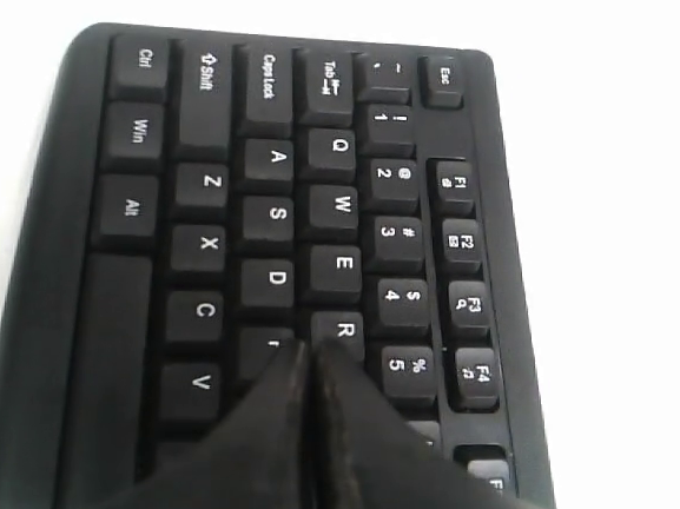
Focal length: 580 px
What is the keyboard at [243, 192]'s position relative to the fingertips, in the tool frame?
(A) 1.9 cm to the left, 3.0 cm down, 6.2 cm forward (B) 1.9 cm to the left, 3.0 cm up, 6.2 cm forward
B
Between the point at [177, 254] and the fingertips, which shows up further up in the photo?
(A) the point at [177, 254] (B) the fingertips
A
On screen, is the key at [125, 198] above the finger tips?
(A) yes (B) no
A
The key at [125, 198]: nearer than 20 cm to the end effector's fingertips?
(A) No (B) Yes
B
